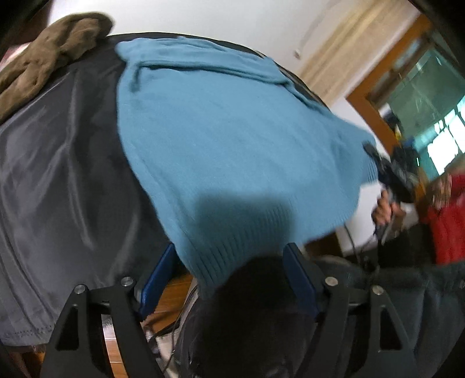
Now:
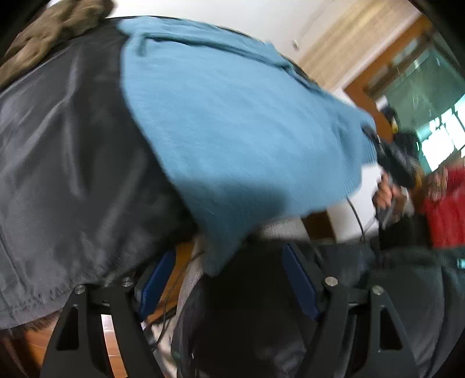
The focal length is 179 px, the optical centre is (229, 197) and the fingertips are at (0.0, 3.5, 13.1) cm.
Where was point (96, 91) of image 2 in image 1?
[95, 134]
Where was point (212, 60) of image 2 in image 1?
[208, 87]
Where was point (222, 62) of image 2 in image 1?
[217, 88]
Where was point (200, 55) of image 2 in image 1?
[194, 82]
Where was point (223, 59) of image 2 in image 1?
[220, 83]
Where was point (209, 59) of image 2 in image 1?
[204, 85]
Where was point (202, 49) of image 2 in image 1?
[197, 75]
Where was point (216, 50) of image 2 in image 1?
[212, 73]
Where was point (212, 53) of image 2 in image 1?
[208, 78]
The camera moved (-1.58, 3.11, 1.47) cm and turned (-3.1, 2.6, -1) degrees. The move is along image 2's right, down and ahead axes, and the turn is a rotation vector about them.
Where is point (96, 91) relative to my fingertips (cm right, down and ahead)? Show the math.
In image 1: (95, 134)
Lens distortion: too large to triangulate
Estimated depth ≈ 11.6 cm
Right of the camera ≈ -13.1 cm
Down from the camera ≈ -10.5 cm
From the fingertips = (right, down, depth) − fingertips = (-13.1, -10.5, 11.6) − (0.0, 3.5, 13.1) = (-13.1, -14.0, -1.5) cm
Would closing now pinch that exact spot? no
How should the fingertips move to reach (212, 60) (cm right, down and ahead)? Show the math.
In image 1: (208, 87)
Lens distortion: too large to triangulate
Estimated depth ≈ 17.3 cm
Right of the camera ≈ -2.0 cm
Down from the camera ≈ -17.0 cm
From the fingertips = (right, down, depth) − fingertips = (-2.0, -17.0, 17.3) − (0.0, 3.5, 13.1) = (-2.0, -20.5, 4.2) cm
Would closing now pinch that exact spot? no
